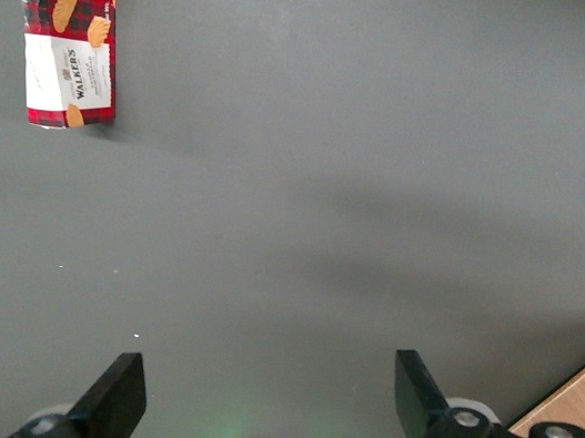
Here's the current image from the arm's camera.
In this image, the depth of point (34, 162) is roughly 56.3 cm.
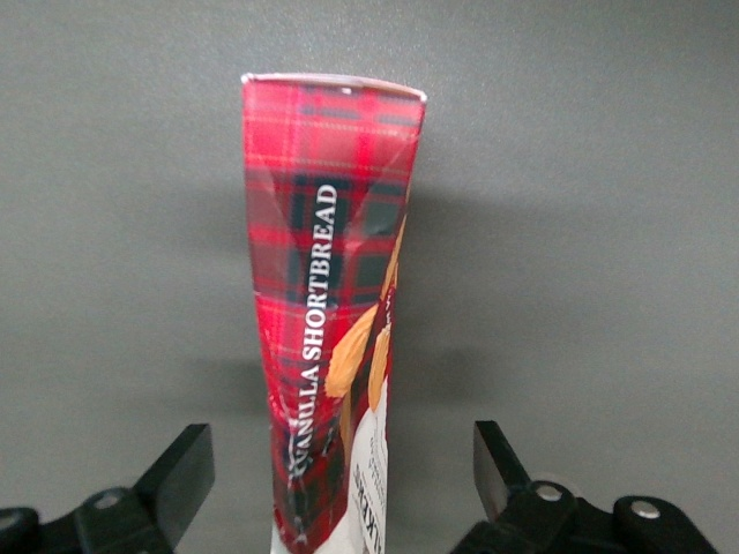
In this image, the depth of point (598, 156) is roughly 19.8 cm.
